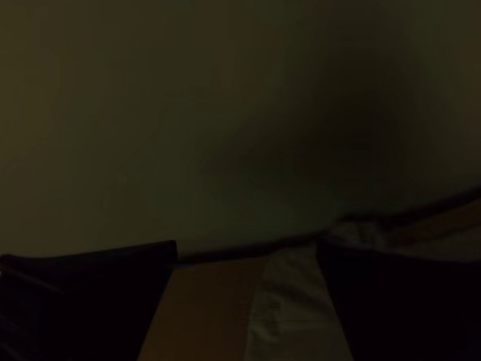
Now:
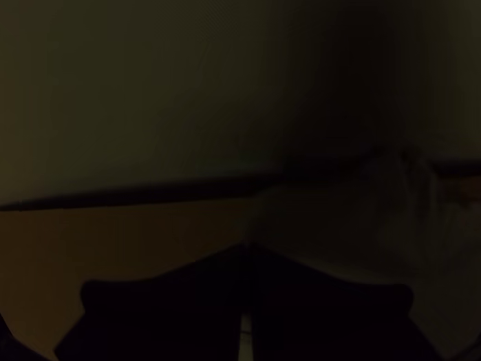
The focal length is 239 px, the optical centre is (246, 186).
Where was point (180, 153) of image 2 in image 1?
[208, 238]
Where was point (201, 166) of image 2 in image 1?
[219, 245]
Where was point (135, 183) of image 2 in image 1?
[180, 255]
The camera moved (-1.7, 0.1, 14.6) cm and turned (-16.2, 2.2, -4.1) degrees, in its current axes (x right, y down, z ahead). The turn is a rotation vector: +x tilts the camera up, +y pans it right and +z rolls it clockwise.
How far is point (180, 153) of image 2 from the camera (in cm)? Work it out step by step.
Same point in image 1: (208, 238)
Lens distortion: small
With the camera's turn undone = (208, 238) rotated by (16.2, -2.2, 4.1) degrees = (198, 167)
Shift in x = 198 - 180 = 18 px
Pixels from centre = 198 - 246 = -48 px
Depth = (focal length * move right - pixels from centre * move ahead) / shift = (239 * (-1.7) - (-48) * 14.6) / 18 = (-406.3 - (-700.8)) / 18 = 294.5 / 18 = 16.4 cm
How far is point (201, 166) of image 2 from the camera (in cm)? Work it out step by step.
Same point in image 1: (219, 245)
Lens distortion: small
With the camera's turn undone = (219, 245) rotated by (16.2, -2.2, 4.1) degrees = (209, 174)
Shift in x = 209 - 201 = 8 px, too small to triangulate
Estimated depth: about 18.6 cm
